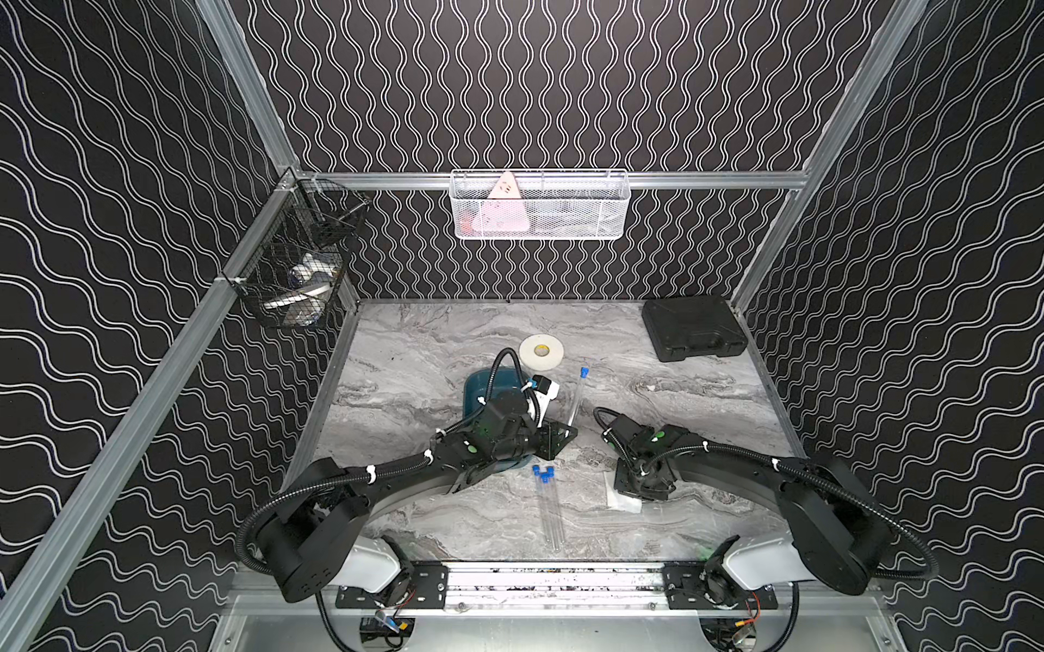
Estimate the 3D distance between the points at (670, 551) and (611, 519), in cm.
12.4
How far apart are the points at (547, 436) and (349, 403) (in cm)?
56.3
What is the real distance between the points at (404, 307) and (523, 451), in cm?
69.7
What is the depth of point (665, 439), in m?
0.645
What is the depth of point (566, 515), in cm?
84.7
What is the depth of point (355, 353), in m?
1.109
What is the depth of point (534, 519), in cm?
84.3
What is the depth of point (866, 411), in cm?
78.7
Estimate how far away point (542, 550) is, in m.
0.805
